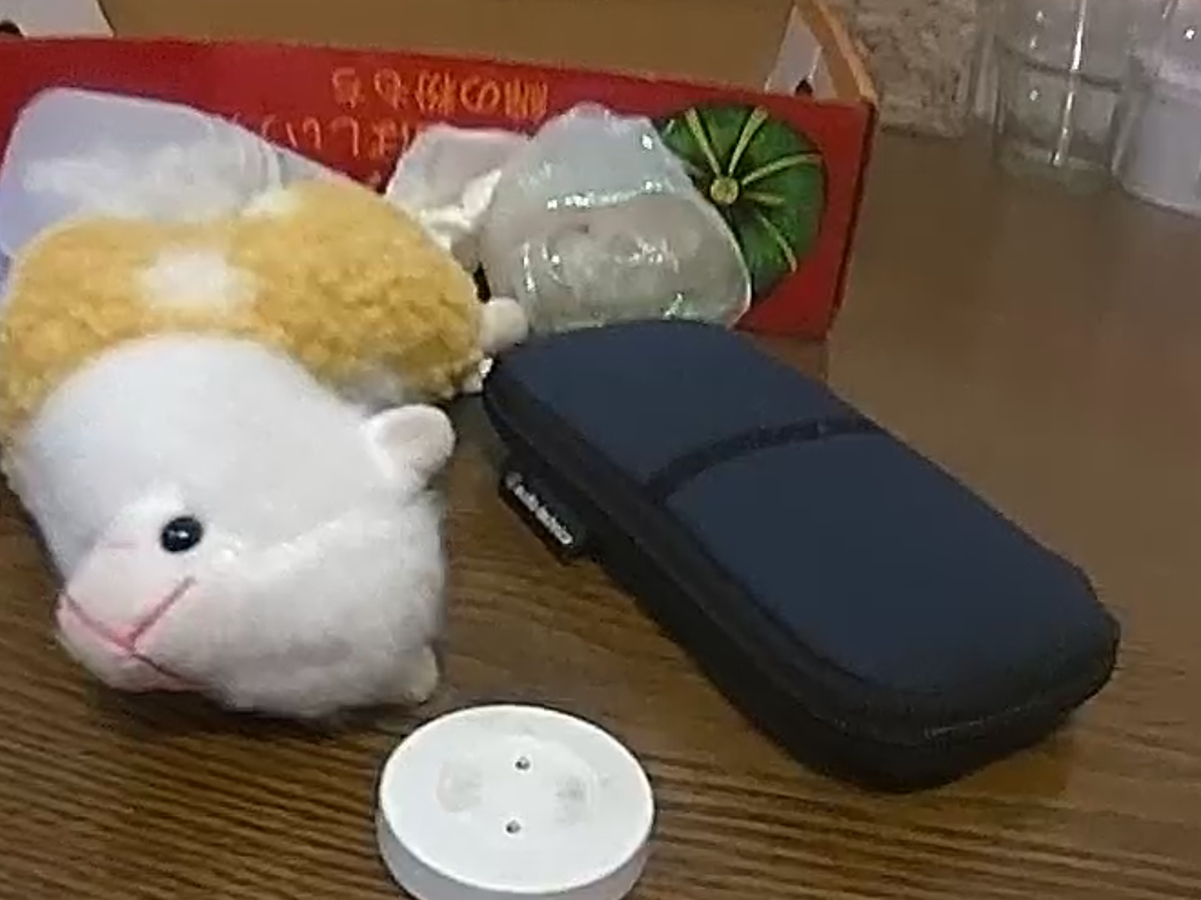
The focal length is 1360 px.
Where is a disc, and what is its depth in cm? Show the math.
Pixel: (515, 815)
Opposite edges: (373, 820), (656, 820)
Size in the image = 656 - 373 = 283 px
Physical size ≈ 4.1 cm
Depth = focal length · physical size / size in the image = 1360 · 4.1 / 283 = 19.7 cm
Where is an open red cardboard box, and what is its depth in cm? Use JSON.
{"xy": [339, 120], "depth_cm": 33.3}
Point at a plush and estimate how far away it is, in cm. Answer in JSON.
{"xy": [239, 466], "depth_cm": 20.6}
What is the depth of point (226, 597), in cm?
19.7
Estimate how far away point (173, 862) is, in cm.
19.7
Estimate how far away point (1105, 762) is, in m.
0.227
